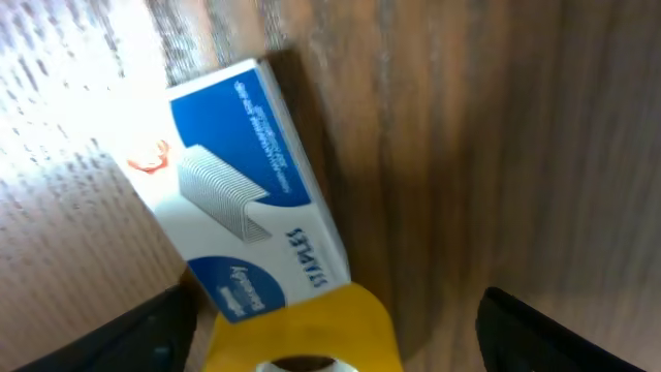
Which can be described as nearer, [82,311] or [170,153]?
[170,153]

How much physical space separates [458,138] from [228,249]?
0.06m

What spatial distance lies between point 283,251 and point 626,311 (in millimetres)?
114

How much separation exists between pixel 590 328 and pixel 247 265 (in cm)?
11.4

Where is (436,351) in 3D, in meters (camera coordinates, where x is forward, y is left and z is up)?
(0.111, -0.035, -0.055)

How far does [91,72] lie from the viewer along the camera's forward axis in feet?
0.22

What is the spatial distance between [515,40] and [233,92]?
0.189 feet

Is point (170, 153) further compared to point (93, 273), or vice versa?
point (93, 273)

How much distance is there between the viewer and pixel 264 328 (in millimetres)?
79

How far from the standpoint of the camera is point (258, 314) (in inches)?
3.09

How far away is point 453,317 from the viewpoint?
10.4 centimetres

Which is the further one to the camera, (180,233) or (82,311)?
(82,311)

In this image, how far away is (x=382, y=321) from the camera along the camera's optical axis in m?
0.09

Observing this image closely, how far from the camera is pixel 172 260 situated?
3.53 inches

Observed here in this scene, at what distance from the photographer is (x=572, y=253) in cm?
9.5

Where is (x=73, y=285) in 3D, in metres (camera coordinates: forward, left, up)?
(0.092, 0.072, -0.028)

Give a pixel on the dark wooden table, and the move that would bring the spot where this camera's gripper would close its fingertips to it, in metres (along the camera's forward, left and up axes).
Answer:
(496,155), offset (-0.015, -0.040, 0.041)

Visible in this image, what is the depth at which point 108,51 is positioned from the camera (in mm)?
66
